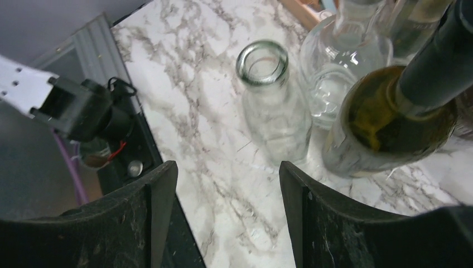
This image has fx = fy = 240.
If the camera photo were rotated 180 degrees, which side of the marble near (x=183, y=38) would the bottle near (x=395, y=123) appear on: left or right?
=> Left.
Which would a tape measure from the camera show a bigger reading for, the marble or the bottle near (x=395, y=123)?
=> The marble.
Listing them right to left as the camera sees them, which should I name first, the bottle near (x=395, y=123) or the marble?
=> The bottle.
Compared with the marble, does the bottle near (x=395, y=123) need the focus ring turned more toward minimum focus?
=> Yes.
